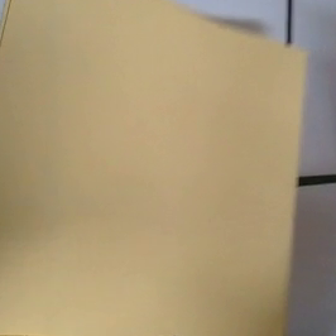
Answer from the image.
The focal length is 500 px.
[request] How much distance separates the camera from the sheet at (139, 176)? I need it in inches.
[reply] The sheet at (139, 176) sits about 5.5 inches away.
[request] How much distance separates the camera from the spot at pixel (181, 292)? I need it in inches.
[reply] The spot at pixel (181, 292) sits about 6.0 inches away.
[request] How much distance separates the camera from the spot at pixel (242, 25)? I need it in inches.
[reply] The spot at pixel (242, 25) sits about 6.6 inches away.
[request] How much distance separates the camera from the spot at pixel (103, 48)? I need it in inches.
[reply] The spot at pixel (103, 48) sits about 5.1 inches away.
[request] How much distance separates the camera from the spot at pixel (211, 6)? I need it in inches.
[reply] The spot at pixel (211, 6) sits about 6.2 inches away.
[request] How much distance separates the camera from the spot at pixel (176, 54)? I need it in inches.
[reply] The spot at pixel (176, 54) sits about 5.8 inches away.
